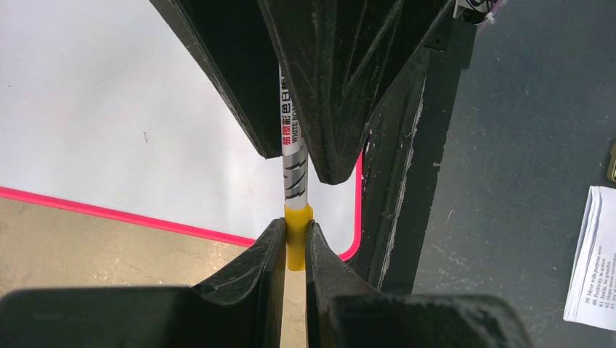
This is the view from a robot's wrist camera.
The distance separating the surface at [499, 270] and the surface at [25, 148] is roughly 56 centimeters.
The distance separating the marker seen at [296, 175] and the surface at [147, 327] is roughly 9 centimeters.
As the crow flies, the surface at [370, 14] to the surface at [404, 166] is 38 centimeters.
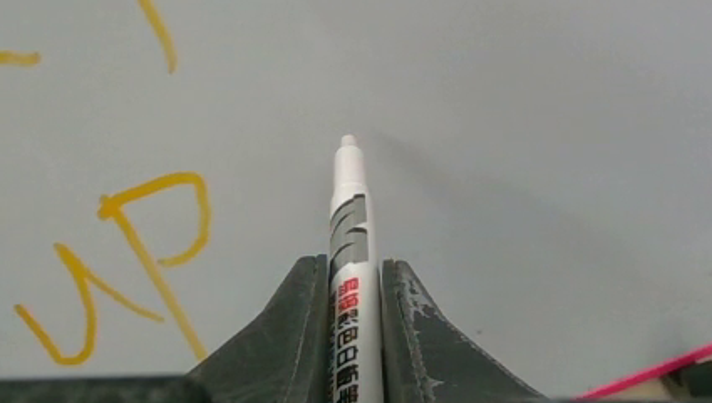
The distance separating the surface at [387, 107] and the surface at [195, 219] is roughly 7 centimeters.
The distance separating the surface at [612, 82] and the surface at [404, 196] is roughly 8 centimeters.
As the crow flies, the surface at [434, 67] to the surface at [158, 249] is 11 centimeters.
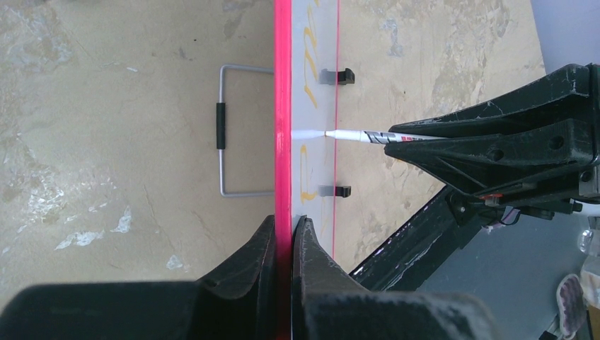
The distance separating the surface at [294, 29] and the surface at [14, 237] is roughly 34 centimeters.
The distance separating the surface at [12, 212] and the surface at [448, 281] is roughly 62 centimeters.
As the crow flies, the surface at [117, 260] to the surface at [506, 239] is 69 centimeters.
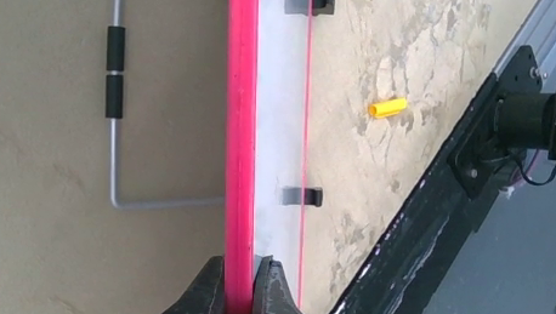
The distance separating the surface at [380, 266] and the surface at [265, 180] is roughly 41 centimeters.
The distance separating the surface at [537, 106] and the surface at [447, 17] is roughly 14 centimeters.
As the crow flies, the surface at [159, 140] to the surface at [443, 209] is 35 centimeters.
